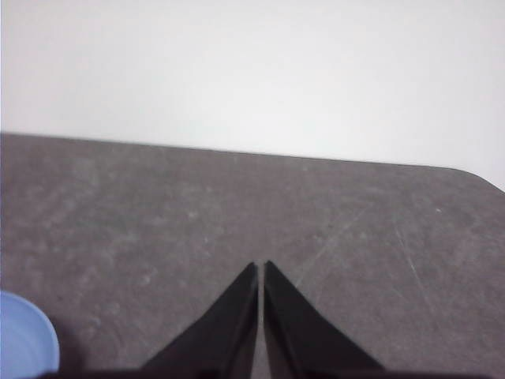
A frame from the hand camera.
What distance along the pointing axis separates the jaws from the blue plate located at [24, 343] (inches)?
About 3.8 inches along the axis.
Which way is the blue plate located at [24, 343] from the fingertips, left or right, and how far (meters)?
That's 0.171 meters to the left.
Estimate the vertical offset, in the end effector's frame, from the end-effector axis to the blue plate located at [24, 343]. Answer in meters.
It's 0.127 meters down in the gripper's frame.
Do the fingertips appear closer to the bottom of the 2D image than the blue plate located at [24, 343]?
No.
